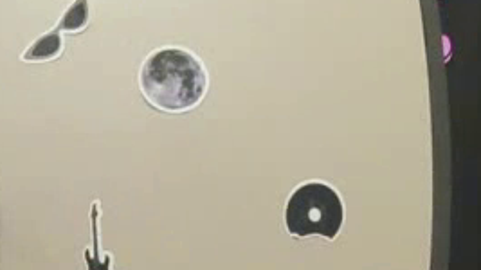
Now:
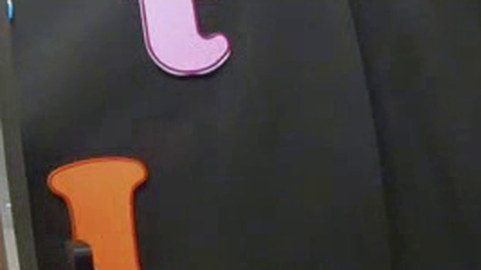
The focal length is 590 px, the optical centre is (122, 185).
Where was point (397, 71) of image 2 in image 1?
out of view
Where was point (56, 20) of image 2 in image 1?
hidden
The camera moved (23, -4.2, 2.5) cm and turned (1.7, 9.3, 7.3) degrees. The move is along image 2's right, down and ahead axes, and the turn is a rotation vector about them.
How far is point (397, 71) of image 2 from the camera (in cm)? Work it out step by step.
Match in image 1: out of view, so can't triangulate
Estimated depth ≈ 103.8 cm
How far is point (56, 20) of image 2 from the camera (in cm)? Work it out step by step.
Match in image 1: hidden, so can't triangulate
Estimated depth ≈ 102.5 cm
